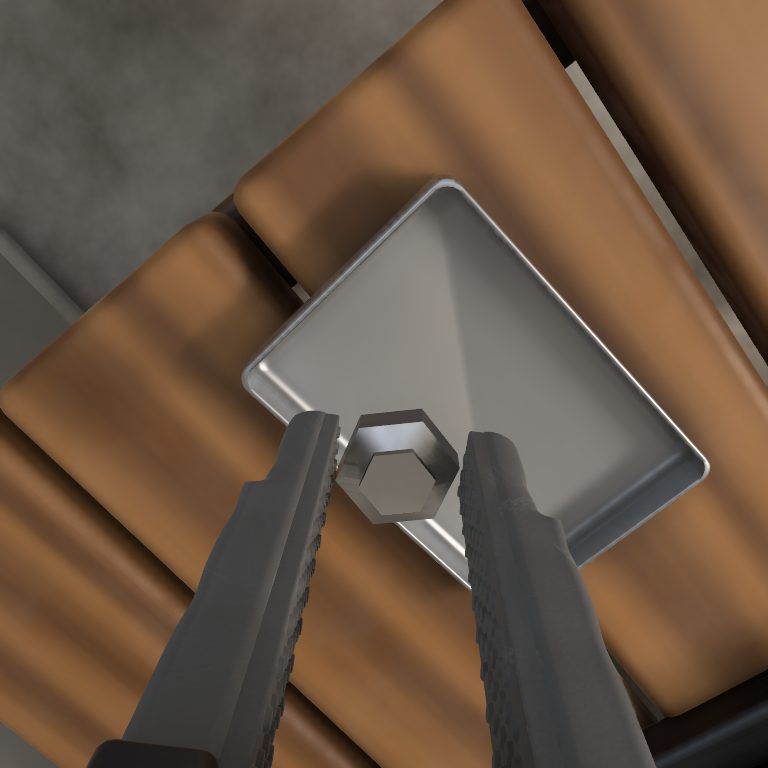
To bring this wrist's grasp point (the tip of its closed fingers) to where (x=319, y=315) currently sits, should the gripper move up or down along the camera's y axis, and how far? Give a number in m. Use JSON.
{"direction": "up", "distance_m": 0.039}

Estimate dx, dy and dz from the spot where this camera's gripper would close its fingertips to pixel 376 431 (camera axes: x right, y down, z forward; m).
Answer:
(-0.006, -0.006, -0.004)

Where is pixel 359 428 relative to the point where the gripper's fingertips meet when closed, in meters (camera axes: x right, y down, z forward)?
(-0.010, -0.006, -0.004)

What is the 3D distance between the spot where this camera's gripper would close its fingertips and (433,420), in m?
0.072

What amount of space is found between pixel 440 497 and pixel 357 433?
0.026 meters

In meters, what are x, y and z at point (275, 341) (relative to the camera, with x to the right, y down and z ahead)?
(-0.033, -0.013, 0.212)

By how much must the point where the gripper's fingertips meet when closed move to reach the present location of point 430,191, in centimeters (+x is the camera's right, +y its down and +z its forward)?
(0.9, -7.1, 2.8)

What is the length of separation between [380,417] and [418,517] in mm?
26

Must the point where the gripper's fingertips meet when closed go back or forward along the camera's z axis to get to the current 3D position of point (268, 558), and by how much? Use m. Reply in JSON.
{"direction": "back", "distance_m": 0.062}

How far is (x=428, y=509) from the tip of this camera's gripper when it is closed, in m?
0.015

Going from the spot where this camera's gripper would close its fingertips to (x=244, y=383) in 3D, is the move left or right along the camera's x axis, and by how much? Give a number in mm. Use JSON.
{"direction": "left", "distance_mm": 47}

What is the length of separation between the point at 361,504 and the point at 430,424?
0.026 m

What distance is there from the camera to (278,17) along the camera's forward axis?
0.896 metres

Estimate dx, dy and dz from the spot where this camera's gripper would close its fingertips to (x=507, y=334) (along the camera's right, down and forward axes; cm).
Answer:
(3.6, -3.3, 5.9)

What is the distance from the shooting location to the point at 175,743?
0.073 meters

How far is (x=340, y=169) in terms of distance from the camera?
21.1 centimetres

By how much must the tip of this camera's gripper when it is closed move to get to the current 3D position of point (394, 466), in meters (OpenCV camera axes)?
(-0.001, 0.002, -0.006)

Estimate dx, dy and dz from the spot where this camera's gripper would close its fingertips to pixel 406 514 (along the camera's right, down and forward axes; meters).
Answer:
(0.002, 0.015, 0.002)

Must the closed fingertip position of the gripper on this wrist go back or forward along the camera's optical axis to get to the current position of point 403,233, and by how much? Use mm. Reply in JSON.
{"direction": "forward", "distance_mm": 48}

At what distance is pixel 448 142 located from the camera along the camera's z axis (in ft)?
0.680
